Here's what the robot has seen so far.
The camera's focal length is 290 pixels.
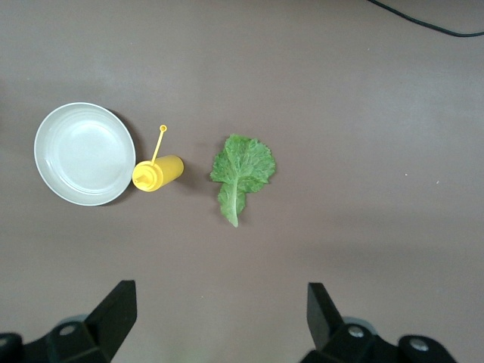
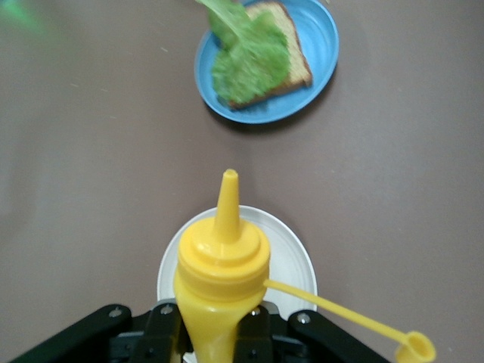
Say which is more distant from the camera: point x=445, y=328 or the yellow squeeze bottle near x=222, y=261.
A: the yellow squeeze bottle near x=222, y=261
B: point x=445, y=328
B

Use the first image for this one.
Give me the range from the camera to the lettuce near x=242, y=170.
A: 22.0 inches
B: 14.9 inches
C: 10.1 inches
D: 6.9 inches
A

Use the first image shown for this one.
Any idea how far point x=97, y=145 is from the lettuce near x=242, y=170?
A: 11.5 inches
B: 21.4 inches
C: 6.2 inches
A

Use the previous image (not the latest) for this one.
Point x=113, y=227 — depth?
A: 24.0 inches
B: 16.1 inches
A

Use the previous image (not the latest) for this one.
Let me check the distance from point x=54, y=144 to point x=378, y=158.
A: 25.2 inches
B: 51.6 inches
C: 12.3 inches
A

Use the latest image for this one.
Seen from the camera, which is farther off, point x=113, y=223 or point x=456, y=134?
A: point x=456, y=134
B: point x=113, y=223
B

